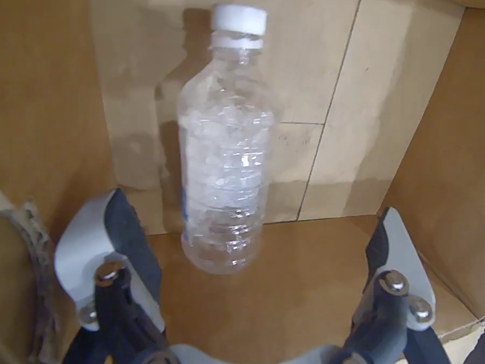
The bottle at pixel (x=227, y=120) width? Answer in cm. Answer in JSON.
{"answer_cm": 5.9}

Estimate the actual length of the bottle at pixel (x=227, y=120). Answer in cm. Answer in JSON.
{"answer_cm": 17.7}

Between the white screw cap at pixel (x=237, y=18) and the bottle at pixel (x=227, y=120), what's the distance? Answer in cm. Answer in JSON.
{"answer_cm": 5.3}

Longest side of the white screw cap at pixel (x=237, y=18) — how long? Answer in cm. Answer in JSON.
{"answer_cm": 2.9}

